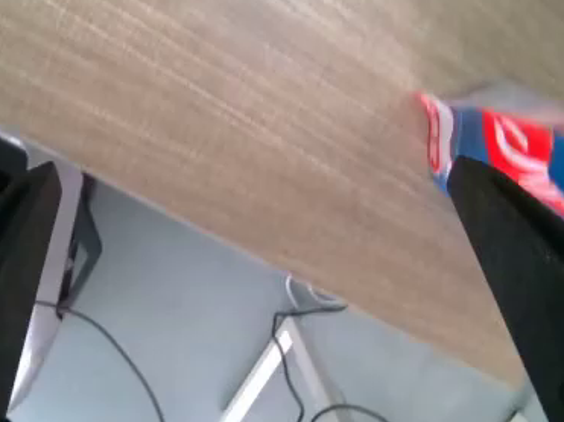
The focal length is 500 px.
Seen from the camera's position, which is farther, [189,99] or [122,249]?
[122,249]

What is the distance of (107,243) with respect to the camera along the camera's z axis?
1044 mm

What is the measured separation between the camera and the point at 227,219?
0.278 meters

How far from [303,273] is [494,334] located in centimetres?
14.0

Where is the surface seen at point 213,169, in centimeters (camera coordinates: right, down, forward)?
(-3.7, -2.3, 26.6)

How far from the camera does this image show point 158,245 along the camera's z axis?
1.073 m

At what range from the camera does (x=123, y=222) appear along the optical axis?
103.8 cm

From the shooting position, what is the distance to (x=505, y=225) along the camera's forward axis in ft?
0.344

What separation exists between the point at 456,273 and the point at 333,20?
0.171 metres

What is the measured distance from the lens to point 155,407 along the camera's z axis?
1187mm

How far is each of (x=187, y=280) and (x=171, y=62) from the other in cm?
91.7

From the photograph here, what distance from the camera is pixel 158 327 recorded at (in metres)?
1.134

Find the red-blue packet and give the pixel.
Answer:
(557, 172)

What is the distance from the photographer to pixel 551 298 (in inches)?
3.60

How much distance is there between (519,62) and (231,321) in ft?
3.229

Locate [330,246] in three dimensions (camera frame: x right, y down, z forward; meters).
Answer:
(0.027, 0.020, 0.297)

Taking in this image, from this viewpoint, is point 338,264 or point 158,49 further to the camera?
point 338,264

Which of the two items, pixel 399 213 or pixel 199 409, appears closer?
pixel 399 213
